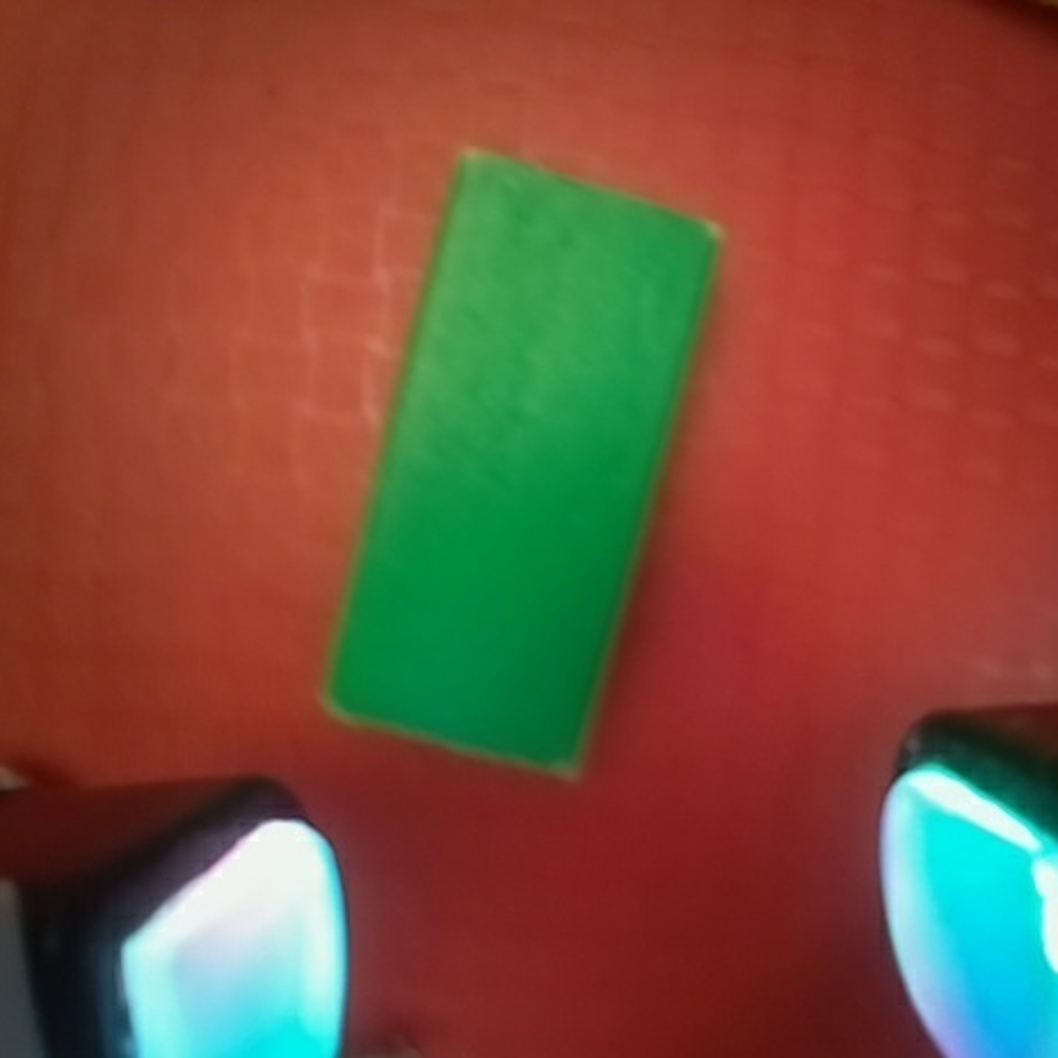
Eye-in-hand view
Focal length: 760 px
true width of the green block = 2.8 cm
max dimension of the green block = 6.0 cm
